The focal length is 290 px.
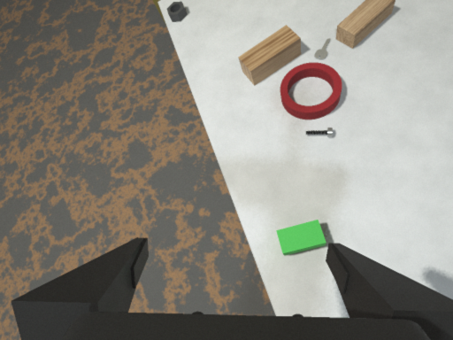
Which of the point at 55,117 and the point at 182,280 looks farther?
the point at 55,117

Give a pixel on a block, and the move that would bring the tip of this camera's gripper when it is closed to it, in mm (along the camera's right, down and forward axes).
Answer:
(300, 237), offset (96, 48, 234)

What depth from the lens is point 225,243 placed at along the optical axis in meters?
1.07

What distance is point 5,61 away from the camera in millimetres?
1843

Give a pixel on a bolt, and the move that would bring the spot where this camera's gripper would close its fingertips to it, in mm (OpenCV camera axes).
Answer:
[322, 132], offset (149, -107, 305)

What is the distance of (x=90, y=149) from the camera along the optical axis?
1.40 m

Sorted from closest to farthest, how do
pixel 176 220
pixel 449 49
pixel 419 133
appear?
pixel 419 133 → pixel 449 49 → pixel 176 220

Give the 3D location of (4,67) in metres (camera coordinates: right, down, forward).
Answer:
(-1.383, -0.638, 1.821)

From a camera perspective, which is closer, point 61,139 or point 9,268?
point 9,268

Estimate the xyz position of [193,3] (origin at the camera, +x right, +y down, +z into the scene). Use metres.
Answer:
(-0.077, -0.386, 0.679)

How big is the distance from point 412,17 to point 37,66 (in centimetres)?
193.1

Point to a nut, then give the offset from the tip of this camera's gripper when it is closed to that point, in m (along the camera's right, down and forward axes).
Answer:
[177, 12], offset (-0.116, -0.399, 0.484)

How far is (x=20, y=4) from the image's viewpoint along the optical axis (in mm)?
2044

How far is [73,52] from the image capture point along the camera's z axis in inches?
66.95

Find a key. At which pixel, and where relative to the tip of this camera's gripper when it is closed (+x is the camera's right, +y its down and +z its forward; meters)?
[322,52], offset (0.170, -0.263, 0.369)

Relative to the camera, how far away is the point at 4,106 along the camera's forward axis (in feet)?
5.52

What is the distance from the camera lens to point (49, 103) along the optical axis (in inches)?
62.80

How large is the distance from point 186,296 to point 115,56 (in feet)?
4.25

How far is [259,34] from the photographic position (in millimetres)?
595

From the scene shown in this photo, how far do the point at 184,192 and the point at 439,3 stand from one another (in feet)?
3.12

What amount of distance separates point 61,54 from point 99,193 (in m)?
0.98
